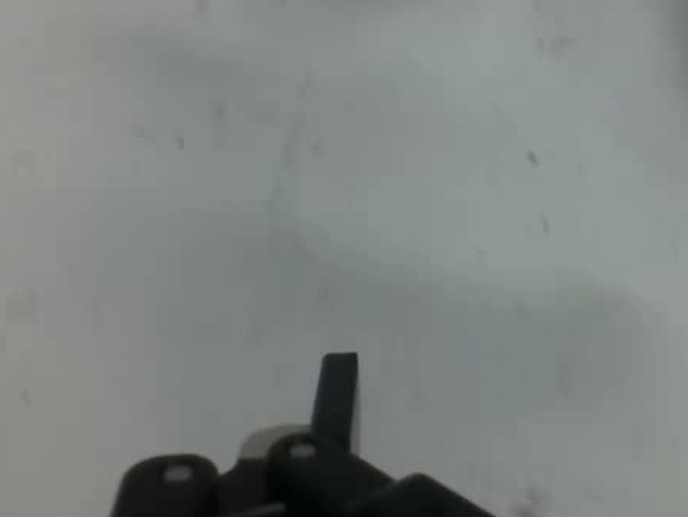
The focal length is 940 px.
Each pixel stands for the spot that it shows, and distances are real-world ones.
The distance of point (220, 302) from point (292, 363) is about 2.9 cm.
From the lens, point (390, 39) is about 31.5 cm away.
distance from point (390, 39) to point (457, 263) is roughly 8.5 cm
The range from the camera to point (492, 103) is 30.2 cm.
